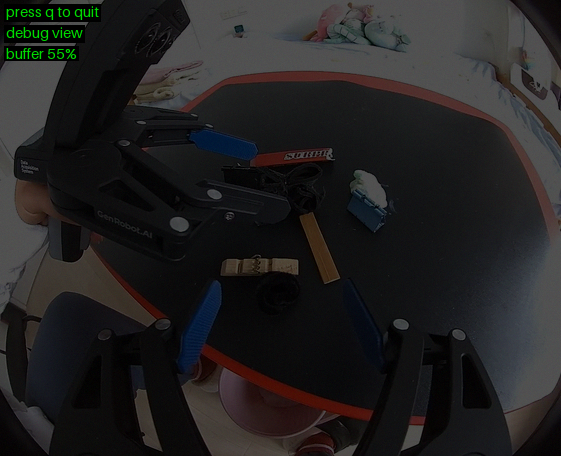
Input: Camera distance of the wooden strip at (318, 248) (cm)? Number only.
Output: 15.5
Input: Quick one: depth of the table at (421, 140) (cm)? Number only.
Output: 21.1
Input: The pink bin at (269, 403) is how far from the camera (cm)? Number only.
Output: 40.8
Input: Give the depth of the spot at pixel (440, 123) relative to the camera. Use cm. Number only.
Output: 22.8
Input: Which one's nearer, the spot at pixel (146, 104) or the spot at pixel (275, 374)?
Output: spot at pixel (275, 374)
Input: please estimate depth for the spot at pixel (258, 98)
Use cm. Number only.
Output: 33.5
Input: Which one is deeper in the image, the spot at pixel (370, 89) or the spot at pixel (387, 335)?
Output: spot at pixel (370, 89)
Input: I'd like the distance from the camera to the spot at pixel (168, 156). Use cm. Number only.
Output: 28.1
